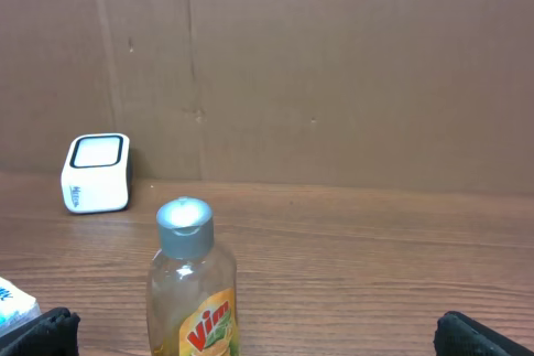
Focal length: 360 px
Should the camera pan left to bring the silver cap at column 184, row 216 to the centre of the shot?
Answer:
yes
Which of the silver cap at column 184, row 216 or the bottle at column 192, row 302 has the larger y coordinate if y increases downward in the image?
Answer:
the bottle
